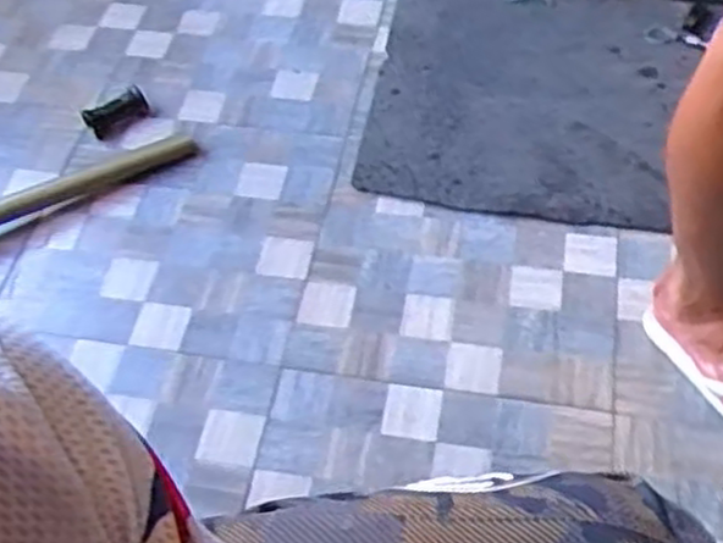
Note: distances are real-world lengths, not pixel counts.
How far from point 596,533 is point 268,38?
1.15 meters

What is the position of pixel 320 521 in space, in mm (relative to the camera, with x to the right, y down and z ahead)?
(-23, 142, 510)

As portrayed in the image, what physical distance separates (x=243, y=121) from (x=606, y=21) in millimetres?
604

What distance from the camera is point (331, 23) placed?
4.787 ft

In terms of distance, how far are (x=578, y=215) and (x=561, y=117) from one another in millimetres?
191

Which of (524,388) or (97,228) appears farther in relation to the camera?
(97,228)

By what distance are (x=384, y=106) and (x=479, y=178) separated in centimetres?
19.9

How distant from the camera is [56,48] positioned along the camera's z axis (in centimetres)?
145.6

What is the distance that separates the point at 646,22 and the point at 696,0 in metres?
0.10

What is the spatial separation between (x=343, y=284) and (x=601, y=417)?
1.182 ft

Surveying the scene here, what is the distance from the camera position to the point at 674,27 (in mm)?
1410

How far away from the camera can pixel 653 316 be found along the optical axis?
3.584ft

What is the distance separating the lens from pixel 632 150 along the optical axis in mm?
1280

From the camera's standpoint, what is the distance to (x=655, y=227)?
1.20 meters

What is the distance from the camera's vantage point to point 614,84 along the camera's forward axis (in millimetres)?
1375

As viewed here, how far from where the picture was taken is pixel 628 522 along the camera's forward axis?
1.515ft

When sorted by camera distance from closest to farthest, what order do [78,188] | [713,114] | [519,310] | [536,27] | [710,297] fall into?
[713,114] < [710,297] < [519,310] < [78,188] < [536,27]

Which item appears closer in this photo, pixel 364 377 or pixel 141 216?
pixel 364 377

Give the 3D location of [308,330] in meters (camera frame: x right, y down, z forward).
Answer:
(-0.066, 0.073, 1.123)

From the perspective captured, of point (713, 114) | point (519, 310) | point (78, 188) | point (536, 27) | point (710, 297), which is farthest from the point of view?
point (536, 27)

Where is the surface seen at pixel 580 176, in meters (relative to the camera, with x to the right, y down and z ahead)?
(0.306, -0.133, 1.249)

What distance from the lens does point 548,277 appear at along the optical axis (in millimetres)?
1155

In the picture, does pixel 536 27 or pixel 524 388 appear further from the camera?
pixel 536 27
